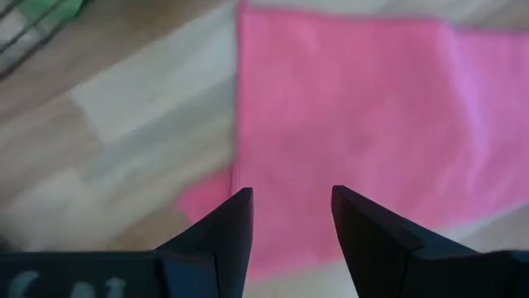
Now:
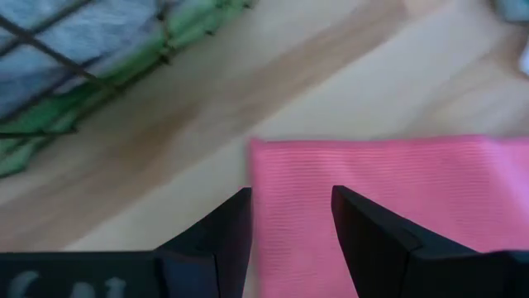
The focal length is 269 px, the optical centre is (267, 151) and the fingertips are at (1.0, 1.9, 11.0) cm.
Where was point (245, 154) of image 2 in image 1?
[236, 19]
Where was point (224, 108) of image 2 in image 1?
out of view
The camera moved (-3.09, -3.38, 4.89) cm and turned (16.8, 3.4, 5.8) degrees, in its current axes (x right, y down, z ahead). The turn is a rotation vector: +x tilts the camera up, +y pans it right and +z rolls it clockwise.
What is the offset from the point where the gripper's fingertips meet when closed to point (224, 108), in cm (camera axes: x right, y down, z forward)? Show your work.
In image 1: out of view, so can't triangulate
Estimated depth ≈ 15.1 cm
Right of the camera = (x − centre x) × depth / focal length = (224 − 267) × 15.1 / 269 = -2.4 cm
Down from the camera = (y − centre y) × depth / focal length = (108 − 151) × 15.1 / 269 = -2.4 cm
From the fingertips = (right, down, depth) − fingertips = (-2.4, -2.4, 15.1) − (1.0, 1.9, 11.0) = (-3.4, -4.3, 4.1) cm
Between the fingers? no
